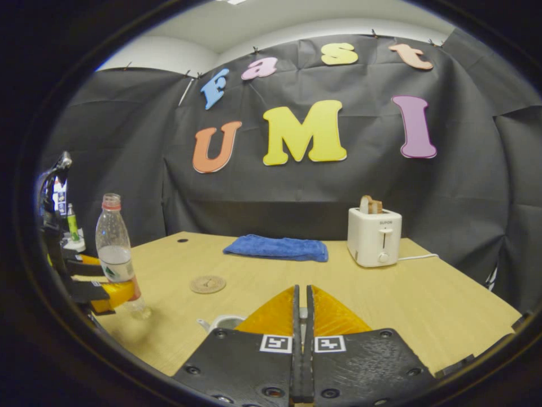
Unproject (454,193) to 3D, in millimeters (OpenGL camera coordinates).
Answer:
(683, 54, -415)

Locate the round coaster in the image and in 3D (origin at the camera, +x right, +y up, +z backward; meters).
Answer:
(208,283), at (-0.169, -0.223, -0.397)

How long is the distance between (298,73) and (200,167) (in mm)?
772

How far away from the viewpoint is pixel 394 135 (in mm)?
509

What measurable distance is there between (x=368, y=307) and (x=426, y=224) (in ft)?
1.684

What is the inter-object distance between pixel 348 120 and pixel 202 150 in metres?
0.764

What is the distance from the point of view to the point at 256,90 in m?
0.804

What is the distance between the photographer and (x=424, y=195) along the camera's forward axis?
1.627 feet

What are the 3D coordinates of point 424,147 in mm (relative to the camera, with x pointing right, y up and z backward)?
(546, 244, -450)

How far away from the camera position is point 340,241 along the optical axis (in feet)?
2.242

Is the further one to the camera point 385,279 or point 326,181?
point 326,181

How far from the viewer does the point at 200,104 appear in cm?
98.8

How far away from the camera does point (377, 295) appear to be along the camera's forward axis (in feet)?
0.918

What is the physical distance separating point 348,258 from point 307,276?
0.576ft

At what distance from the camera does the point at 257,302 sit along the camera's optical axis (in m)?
0.320

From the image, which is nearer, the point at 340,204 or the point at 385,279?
the point at 385,279

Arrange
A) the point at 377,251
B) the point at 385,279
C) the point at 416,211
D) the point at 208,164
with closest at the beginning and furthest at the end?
the point at 385,279 < the point at 377,251 < the point at 416,211 < the point at 208,164

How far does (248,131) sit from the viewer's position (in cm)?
82.2
